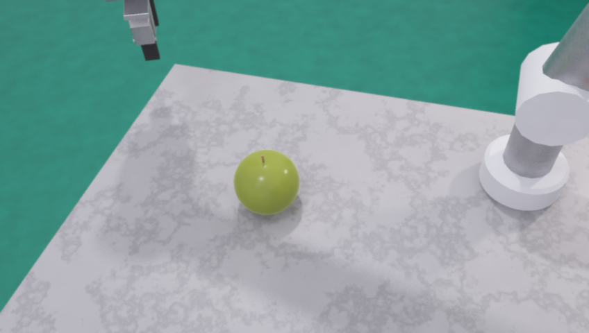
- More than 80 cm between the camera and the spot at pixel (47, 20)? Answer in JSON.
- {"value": true}
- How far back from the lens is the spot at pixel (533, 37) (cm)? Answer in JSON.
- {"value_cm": 167}
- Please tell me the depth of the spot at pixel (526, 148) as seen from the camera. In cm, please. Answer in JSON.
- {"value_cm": 49}
